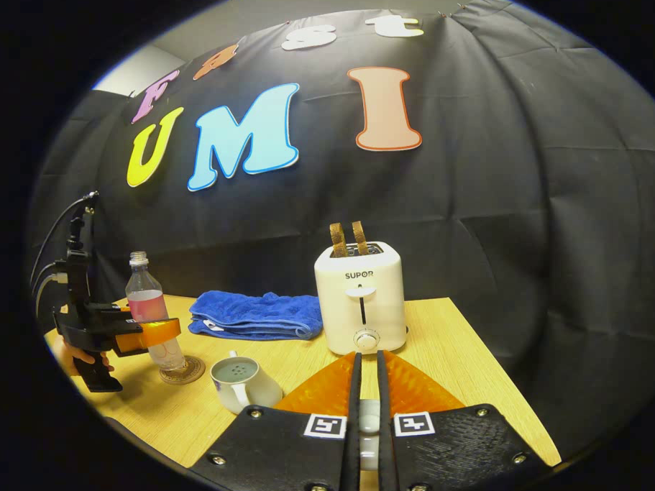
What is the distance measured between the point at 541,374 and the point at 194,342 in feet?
2.45

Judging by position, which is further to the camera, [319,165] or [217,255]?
[217,255]

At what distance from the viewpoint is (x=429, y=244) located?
491 millimetres

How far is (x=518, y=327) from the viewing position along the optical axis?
36.3 cm

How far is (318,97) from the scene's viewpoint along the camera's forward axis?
48.6 centimetres

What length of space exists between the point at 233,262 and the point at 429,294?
1.666 feet

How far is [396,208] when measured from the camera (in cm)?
49.8

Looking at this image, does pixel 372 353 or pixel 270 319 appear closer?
pixel 372 353

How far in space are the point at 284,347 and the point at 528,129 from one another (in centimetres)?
72.3

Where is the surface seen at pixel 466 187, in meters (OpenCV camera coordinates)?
(0.309, -0.156, 0.440)

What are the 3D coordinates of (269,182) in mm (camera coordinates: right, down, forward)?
(-145, -172, 528)

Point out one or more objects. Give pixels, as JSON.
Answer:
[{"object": "small white teapot lid", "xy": [369, 420]}, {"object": "round brown coaster", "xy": [187, 374]}]

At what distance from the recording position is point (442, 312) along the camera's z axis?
0.41 m

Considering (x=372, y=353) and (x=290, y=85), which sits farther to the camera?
(x=290, y=85)

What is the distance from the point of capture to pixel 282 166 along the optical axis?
510mm

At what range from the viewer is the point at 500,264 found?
15.98 inches

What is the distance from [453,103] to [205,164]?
2.277 ft

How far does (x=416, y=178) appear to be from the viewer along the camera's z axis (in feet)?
1.58
